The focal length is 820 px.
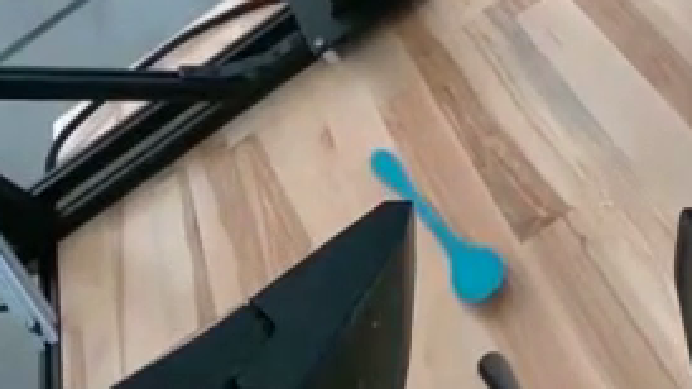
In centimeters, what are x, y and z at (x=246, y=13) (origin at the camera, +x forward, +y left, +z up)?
(83.3, 9.8, 18.2)

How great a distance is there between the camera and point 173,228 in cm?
72.3

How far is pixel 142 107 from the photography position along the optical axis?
80.2 cm

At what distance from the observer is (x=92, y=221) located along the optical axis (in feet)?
2.601

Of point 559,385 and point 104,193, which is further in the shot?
point 104,193

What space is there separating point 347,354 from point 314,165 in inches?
23.50

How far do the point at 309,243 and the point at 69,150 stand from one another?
34.8 cm

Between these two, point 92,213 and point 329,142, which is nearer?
point 329,142

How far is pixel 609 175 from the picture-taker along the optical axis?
1.683 feet

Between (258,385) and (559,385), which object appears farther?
(559,385)

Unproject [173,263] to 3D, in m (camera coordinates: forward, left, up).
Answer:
(0.699, 0.136, -0.054)

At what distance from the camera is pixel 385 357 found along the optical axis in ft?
0.294

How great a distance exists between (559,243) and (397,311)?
0.434 meters

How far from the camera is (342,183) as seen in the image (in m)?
0.643

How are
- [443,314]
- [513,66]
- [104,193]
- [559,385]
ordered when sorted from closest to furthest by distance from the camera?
[559,385] < [443,314] < [513,66] < [104,193]

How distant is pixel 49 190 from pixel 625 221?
21.38 inches

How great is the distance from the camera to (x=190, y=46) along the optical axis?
0.851m

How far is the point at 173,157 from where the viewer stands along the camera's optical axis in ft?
2.536

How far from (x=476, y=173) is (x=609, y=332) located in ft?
0.521

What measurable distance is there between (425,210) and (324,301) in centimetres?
50.7

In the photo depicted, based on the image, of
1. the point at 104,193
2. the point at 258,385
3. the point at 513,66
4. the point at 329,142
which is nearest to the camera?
the point at 258,385

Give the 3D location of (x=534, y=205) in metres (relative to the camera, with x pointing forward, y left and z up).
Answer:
(0.533, -0.124, -0.008)

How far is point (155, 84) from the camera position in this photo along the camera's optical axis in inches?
28.42
